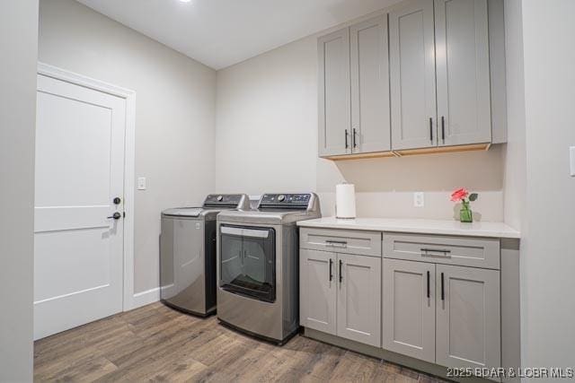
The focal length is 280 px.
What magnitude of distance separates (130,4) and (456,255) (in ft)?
10.2

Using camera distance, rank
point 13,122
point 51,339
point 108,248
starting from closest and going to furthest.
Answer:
point 13,122, point 51,339, point 108,248

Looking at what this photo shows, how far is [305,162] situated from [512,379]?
2128 millimetres

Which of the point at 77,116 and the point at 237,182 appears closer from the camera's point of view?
the point at 77,116

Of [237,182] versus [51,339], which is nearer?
[51,339]

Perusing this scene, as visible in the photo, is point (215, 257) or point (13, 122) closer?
point (13, 122)

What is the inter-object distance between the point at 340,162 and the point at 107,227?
2.22 meters

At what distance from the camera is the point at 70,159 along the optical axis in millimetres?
2297

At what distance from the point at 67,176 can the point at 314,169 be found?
2.13m

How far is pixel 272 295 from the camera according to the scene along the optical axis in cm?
207

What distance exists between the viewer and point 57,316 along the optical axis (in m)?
2.19

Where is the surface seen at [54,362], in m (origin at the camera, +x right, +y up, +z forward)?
(-1.52, -1.12, 1.81)

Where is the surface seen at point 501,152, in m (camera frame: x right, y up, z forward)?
(1.50, 0.28, 1.96)

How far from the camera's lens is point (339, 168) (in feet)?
8.67

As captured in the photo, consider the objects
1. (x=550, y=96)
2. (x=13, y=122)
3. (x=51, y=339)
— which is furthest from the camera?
(x=51, y=339)

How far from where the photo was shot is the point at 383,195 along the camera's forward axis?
7.97 feet

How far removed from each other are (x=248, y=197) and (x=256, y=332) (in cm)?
130

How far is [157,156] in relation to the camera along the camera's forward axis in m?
2.91

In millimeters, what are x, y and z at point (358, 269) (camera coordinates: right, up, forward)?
(484, -530, 1889)

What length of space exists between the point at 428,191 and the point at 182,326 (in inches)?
90.9

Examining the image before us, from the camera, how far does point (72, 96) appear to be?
230 centimetres

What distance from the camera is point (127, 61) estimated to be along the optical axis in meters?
2.69

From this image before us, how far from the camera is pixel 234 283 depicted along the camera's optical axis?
2307 millimetres
